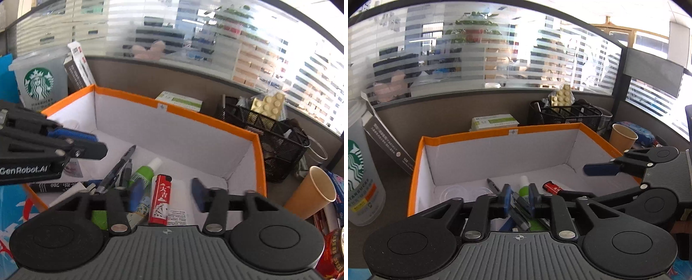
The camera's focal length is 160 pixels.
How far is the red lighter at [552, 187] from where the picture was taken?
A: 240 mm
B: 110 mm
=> A: 240 mm
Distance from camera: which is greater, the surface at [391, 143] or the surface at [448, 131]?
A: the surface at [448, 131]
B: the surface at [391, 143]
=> A: the surface at [448, 131]
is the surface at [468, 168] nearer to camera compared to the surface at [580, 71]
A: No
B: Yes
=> B: Yes
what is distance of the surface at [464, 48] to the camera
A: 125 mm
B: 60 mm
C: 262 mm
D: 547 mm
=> C: 262 mm
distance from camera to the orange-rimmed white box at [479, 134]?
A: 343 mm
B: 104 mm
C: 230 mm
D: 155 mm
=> C: 230 mm
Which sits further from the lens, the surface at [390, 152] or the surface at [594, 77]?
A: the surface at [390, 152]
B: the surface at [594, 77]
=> B: the surface at [594, 77]
